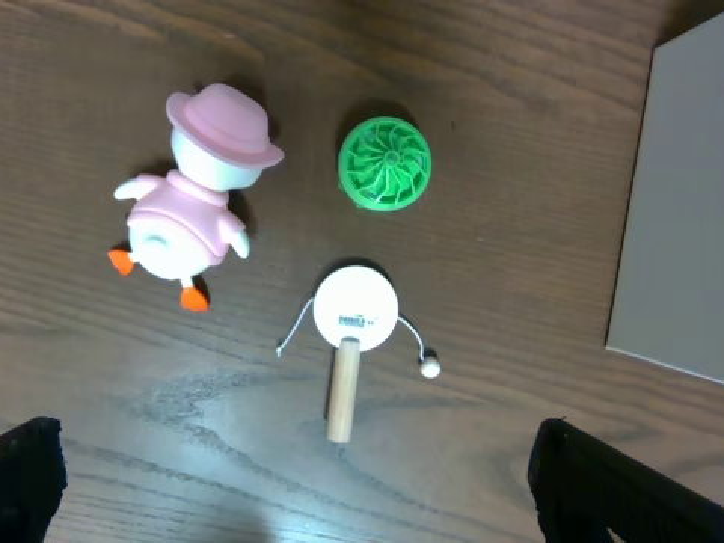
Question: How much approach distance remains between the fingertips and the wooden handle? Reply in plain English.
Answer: The gripper's remaining advance to be level with the wooden handle is 16.4 centimeters.

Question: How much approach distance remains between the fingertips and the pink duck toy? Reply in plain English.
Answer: The gripper's remaining advance to be level with the pink duck toy is 16.0 centimeters.

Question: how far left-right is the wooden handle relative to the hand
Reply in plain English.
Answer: To be in line with the wooden handle, the fingertips should slide 3.4 centimeters right.

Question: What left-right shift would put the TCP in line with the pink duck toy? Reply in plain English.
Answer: The lateral move that lines the hand up with the pink duck toy is 5.3 centimeters left.

